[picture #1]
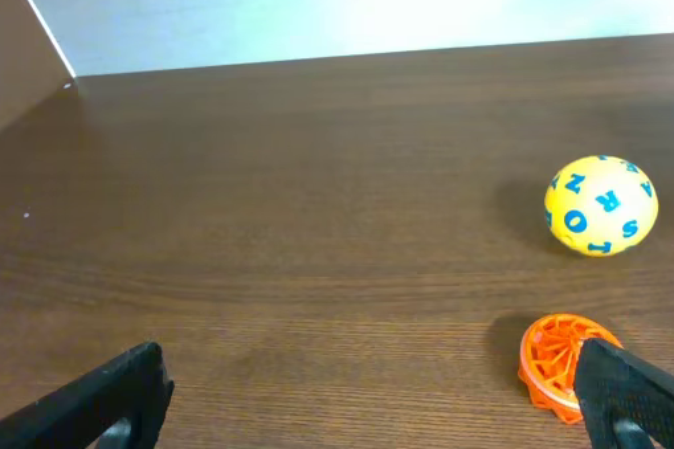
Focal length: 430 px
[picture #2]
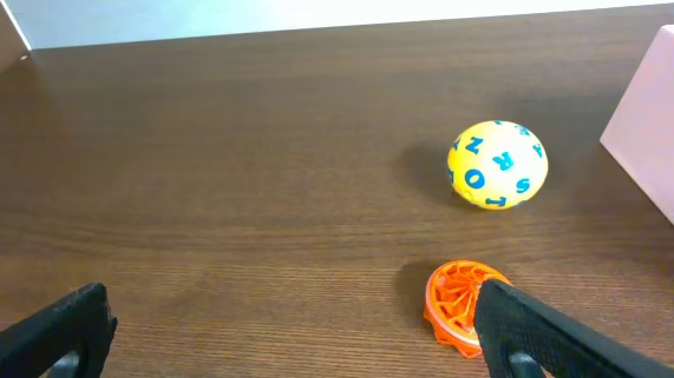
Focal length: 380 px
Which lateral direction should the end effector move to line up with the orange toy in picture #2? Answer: right
